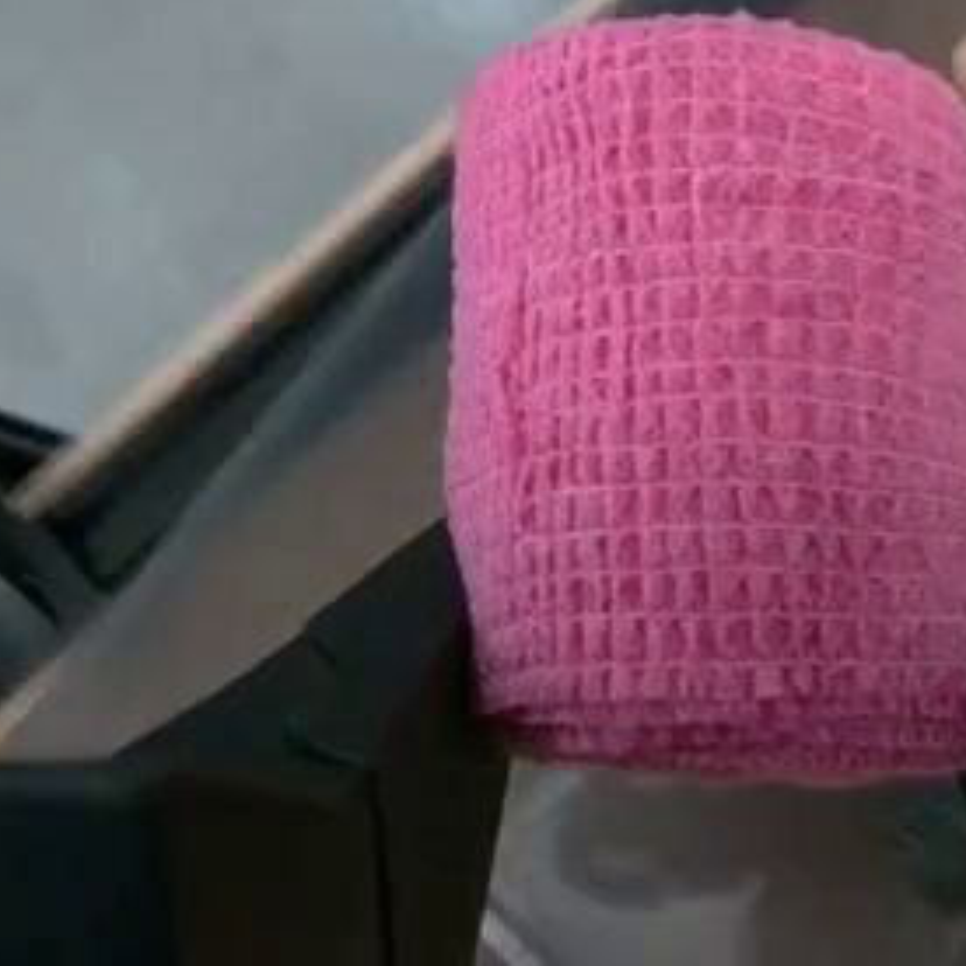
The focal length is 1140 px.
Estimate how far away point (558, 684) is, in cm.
7.5
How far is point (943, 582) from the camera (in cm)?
7.8
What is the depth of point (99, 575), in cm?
23.2
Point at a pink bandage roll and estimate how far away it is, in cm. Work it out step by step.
Position in the image: (740, 547)
Endpoints: (735, 19), (735, 775)
Apparent span = 775 − 19 = 756 px
Physical span ≈ 5.4 cm
Distance from the camera = focal length × physical span / apparent span = 1140 × 5.4 / 756 = 8.1 cm
